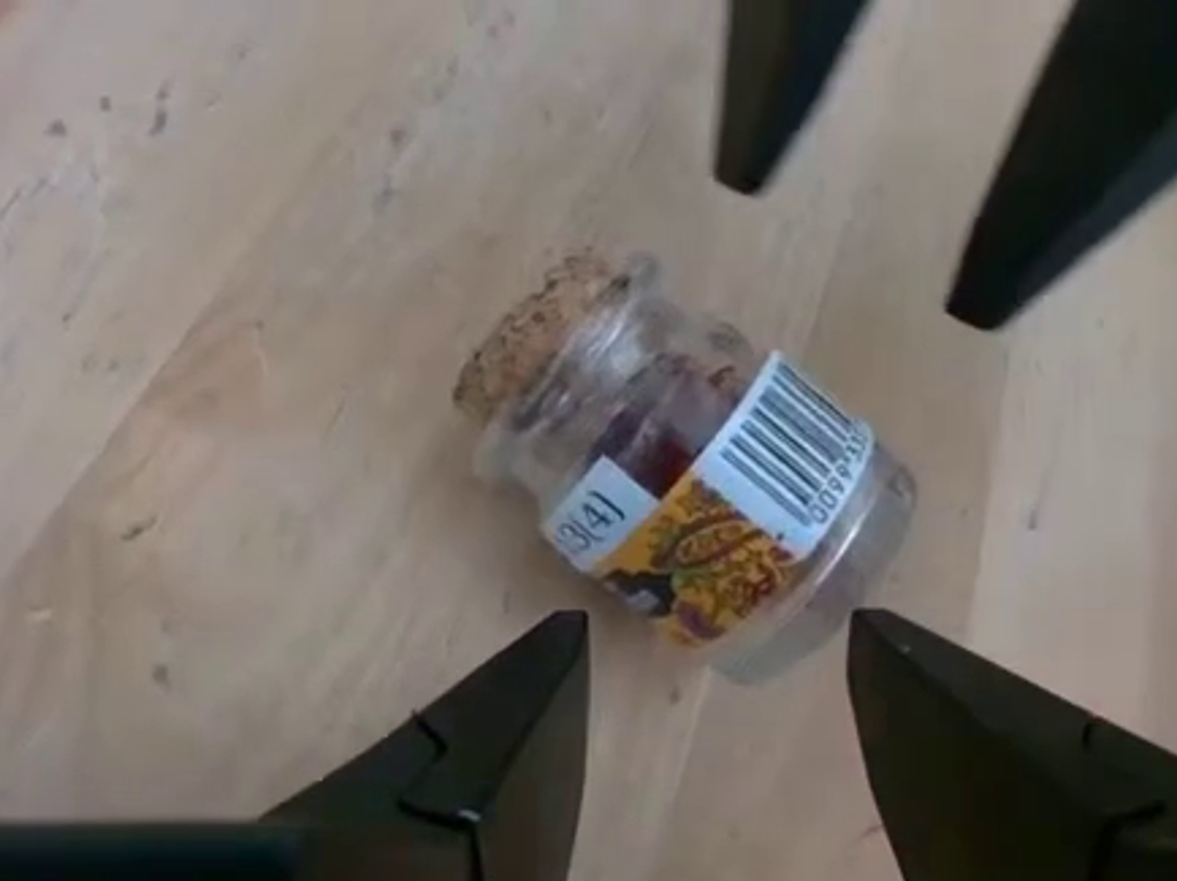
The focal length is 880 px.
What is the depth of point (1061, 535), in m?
0.187
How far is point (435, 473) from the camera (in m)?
0.135
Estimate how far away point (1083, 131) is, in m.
0.143
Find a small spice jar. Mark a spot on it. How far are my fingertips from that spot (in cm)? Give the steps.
Where the fingertips would meet: at (716, 641), depth ≈ 10.9 cm
Small spice jar: at (725, 497), depth ≈ 11.0 cm
Forward = object depth − fingertip depth = 11.0 − 10.9 = 0.1 cm
Right of the fingertips ≈ 0.1 cm
Down from the fingertips ≈ -1.8 cm
Distance = √(forward² + right² + down²) = √(0.1² + 0.1² + (-1.8)²) = 1.8 cm
